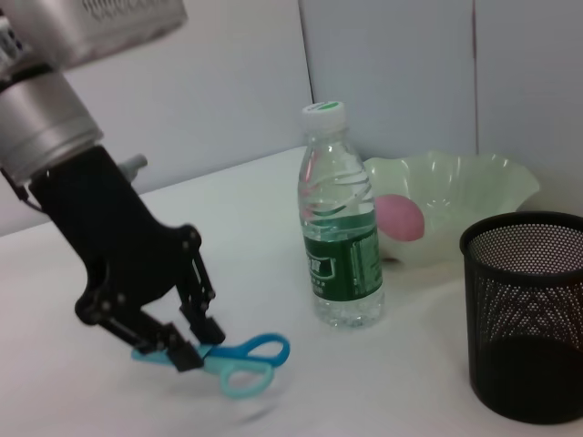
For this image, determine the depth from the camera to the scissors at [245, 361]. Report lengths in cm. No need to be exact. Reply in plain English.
The camera sees the scissors at [245, 361] at a depth of 38 cm.
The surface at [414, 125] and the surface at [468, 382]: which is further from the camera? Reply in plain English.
When the surface at [414, 125] and the surface at [468, 382] are compared by camera distance, the farther is the surface at [414, 125].
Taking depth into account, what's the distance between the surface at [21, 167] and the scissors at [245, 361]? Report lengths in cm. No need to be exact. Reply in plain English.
Taking depth into account, the surface at [21, 167] and the scissors at [245, 361] are 19 cm apart.
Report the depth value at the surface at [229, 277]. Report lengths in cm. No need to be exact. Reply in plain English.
The surface at [229, 277] lies at roughly 56 cm from the camera.
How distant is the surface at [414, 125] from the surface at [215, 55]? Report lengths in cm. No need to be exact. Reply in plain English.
The distance from the surface at [215, 55] to the surface at [414, 125] is 33 cm.
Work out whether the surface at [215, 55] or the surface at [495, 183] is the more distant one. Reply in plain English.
In this photo, of the surface at [215, 55] and the surface at [495, 183], the more distant one is the surface at [215, 55].
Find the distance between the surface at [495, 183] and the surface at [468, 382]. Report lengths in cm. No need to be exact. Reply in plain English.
From the surface at [495, 183] to the surface at [468, 382] it is 28 cm.
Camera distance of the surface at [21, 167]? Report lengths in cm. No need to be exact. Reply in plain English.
As far as I can tell, the surface at [21, 167] is 29 cm from the camera.
